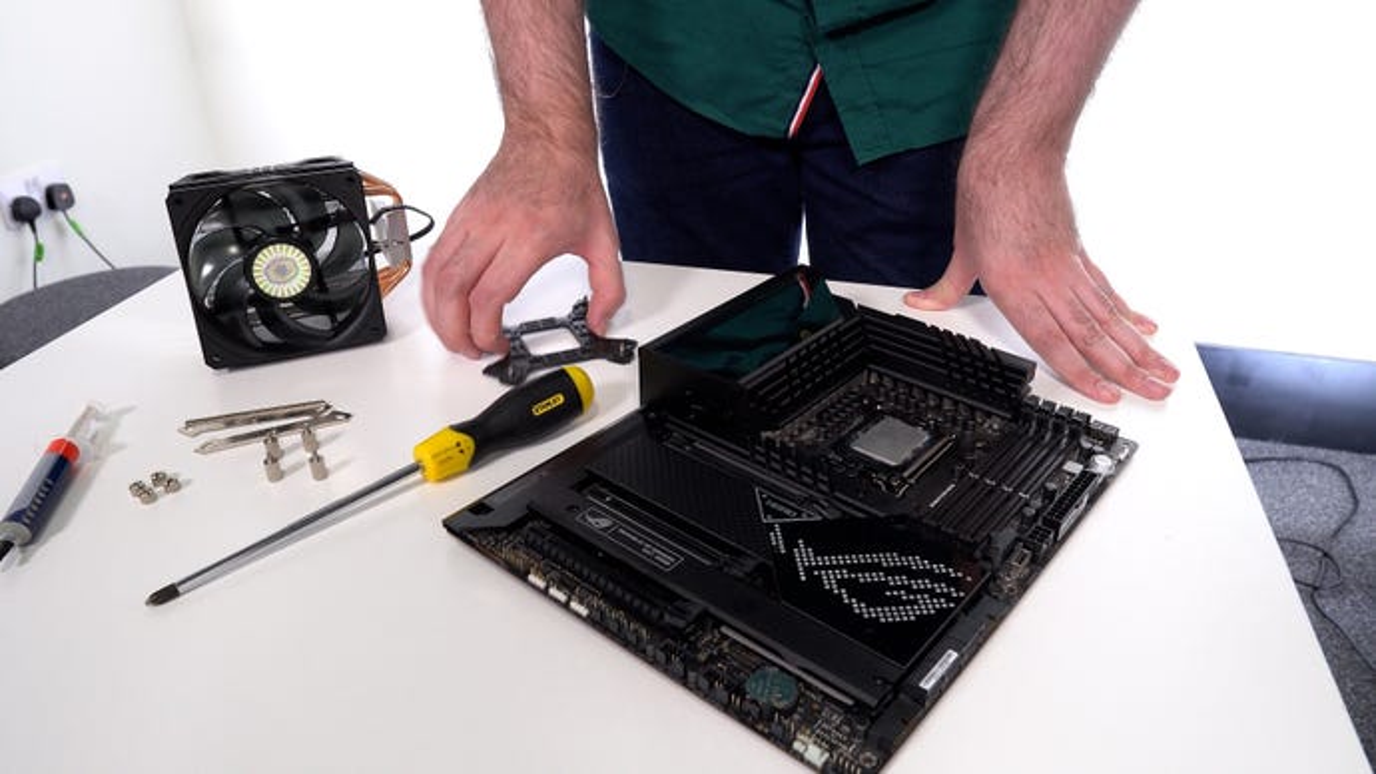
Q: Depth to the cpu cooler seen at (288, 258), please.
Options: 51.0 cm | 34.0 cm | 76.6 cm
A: 76.6 cm
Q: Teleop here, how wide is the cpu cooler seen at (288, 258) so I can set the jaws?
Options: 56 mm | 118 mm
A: 118 mm
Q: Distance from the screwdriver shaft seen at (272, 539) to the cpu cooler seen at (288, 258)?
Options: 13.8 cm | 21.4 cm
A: 21.4 cm
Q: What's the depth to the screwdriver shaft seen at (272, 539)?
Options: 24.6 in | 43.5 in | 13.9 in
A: 24.6 in
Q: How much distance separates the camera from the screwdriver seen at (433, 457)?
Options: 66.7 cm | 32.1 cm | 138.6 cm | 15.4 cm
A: 66.7 cm
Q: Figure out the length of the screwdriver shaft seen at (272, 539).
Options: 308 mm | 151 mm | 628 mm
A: 151 mm
